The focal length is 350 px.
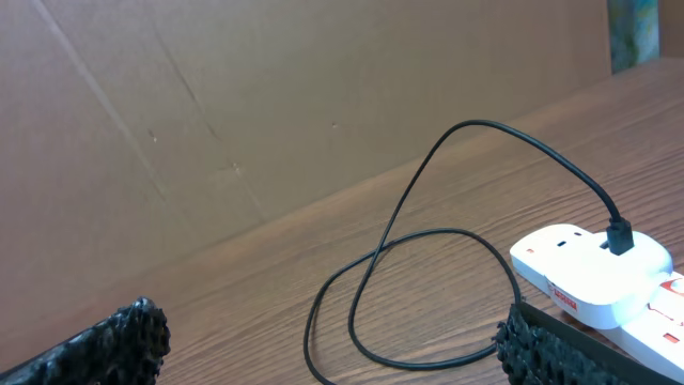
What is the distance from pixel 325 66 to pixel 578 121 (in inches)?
15.41

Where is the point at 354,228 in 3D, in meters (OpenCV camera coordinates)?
(0.022, 0.054, 0.504)

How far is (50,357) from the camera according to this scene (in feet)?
0.200

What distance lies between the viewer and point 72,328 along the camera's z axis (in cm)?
61.3

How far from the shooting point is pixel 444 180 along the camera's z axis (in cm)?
51.8

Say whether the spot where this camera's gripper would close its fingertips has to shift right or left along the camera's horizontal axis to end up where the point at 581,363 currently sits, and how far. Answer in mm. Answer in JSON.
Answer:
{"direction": "right", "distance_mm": 47}

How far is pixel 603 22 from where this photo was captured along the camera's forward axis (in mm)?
560

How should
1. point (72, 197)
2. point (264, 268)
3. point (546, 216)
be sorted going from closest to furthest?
point (546, 216) < point (264, 268) < point (72, 197)

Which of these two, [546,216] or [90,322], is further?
[90,322]

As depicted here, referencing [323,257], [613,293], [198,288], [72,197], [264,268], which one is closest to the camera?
[613,293]

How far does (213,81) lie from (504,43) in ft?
1.584

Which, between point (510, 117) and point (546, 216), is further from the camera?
point (510, 117)

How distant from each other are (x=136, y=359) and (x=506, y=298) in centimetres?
29.6

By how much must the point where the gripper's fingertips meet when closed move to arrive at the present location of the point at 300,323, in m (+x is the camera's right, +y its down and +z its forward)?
(-0.041, 0.110, 0.285)

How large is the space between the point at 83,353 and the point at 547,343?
0.312ft

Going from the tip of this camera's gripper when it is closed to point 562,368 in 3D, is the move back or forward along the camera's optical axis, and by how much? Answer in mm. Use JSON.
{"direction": "back", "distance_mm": 23}

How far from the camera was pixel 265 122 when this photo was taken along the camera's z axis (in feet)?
1.952

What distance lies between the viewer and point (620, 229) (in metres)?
0.221

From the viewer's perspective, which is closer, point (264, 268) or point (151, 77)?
point (264, 268)

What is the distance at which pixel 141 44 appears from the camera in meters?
0.540

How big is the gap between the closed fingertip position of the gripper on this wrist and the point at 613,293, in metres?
0.210

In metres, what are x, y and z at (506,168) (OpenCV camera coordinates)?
(0.231, -0.031, 0.477)

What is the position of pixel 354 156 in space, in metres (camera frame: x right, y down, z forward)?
(0.028, -0.062, 0.625)

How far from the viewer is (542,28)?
55.8cm

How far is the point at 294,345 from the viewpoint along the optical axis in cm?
35.5

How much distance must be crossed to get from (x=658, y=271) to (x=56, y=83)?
77.6cm

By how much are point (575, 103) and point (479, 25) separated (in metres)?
0.201
